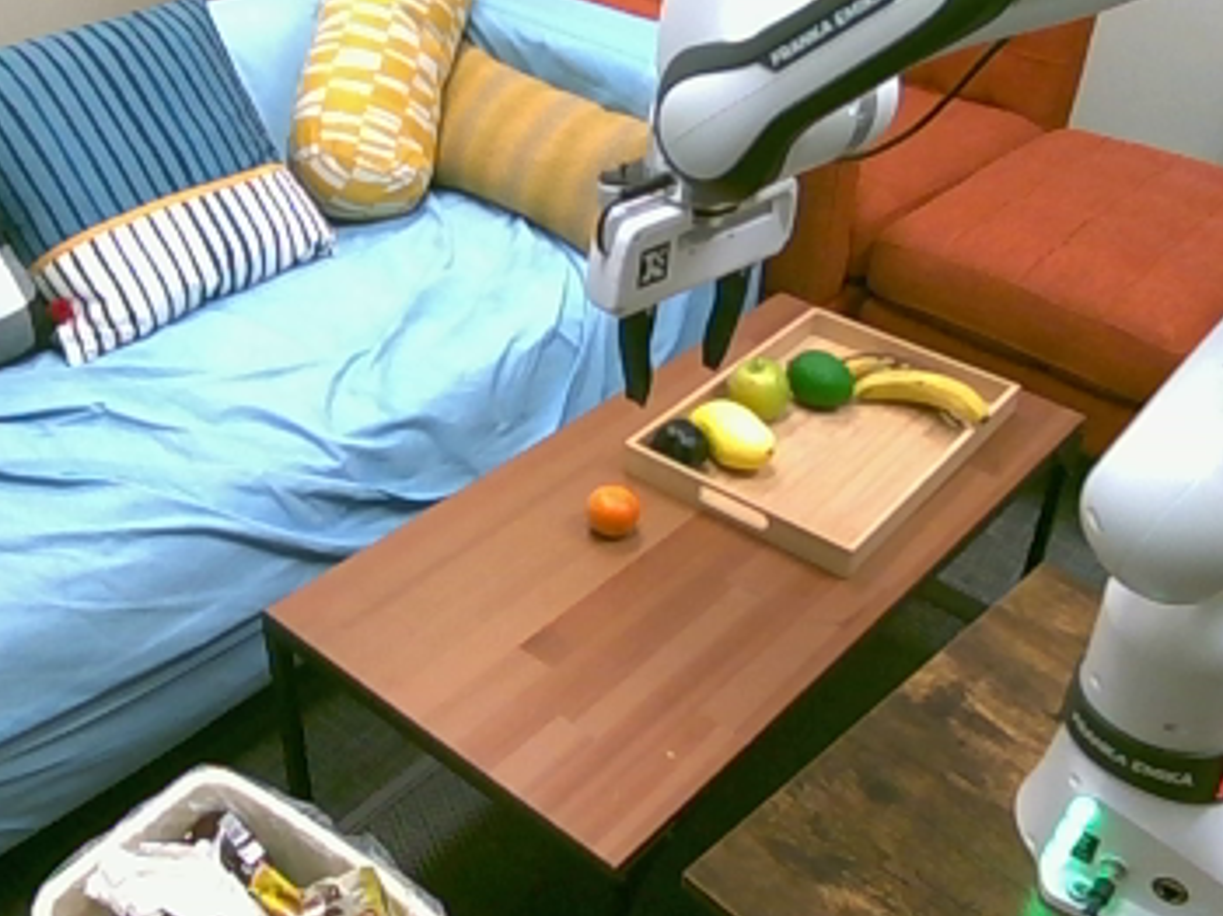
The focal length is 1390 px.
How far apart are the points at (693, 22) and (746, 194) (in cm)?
14.6
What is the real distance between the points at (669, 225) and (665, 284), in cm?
5.0
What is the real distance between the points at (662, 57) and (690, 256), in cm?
15.3
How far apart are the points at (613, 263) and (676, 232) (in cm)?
6.1
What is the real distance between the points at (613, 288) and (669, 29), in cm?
18.3
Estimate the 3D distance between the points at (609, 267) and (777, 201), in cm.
17.3
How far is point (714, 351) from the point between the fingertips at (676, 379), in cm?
4.3
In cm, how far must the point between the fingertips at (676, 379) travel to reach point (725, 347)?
4.9
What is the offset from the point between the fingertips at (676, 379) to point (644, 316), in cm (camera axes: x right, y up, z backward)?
-3.2, 4.3, 8.6
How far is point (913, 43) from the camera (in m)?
0.763
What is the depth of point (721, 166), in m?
0.859
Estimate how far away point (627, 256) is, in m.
0.998
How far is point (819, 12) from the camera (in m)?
0.790
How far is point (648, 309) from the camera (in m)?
1.055
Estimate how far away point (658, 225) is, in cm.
100.5
